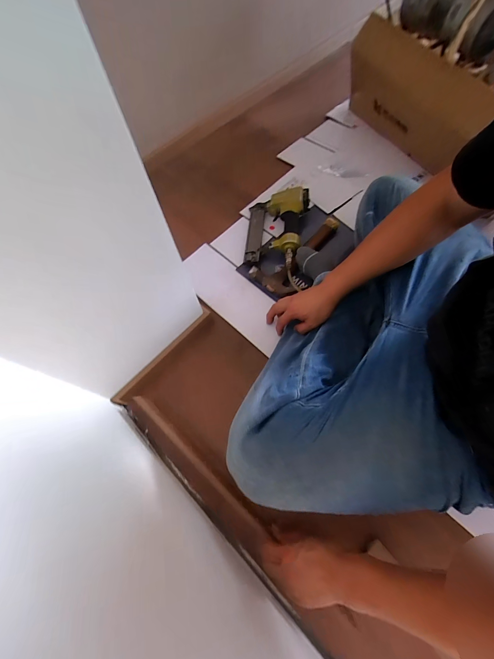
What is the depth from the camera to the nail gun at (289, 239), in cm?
76.5
